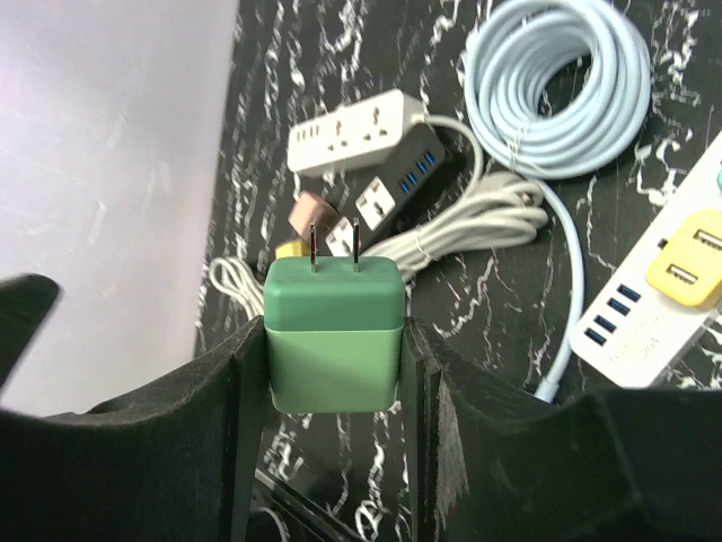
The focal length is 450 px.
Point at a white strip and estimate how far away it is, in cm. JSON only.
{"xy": [355, 134], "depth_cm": 41.3}
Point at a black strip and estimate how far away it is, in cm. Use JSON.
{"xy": [401, 181], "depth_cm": 37.1}
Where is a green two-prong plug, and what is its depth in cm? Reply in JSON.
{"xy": [334, 360], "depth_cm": 13.5}
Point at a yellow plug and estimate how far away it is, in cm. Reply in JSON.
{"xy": [690, 255], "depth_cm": 19.3}
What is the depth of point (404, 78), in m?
0.419
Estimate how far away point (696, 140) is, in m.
0.257
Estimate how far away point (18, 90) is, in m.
0.512
